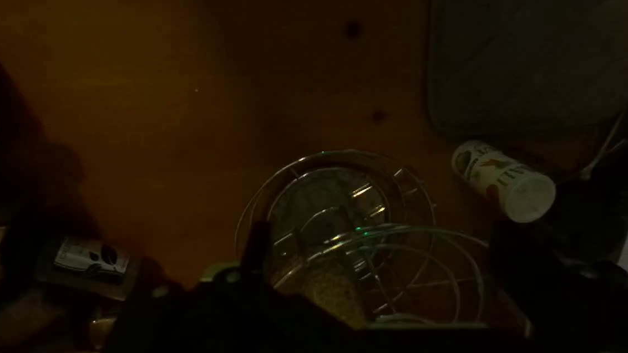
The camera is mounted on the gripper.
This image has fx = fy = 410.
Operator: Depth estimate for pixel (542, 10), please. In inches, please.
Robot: 13.6 inches from the camera.
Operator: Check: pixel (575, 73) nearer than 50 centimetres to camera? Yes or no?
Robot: Yes
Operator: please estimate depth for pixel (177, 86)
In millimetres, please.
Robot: The depth is 321 millimetres.
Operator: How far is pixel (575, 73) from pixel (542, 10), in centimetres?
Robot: The distance is about 7.1 centimetres.
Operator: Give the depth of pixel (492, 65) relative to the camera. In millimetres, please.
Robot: Maybe 358 millimetres.
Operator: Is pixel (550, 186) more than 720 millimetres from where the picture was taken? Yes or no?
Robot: No
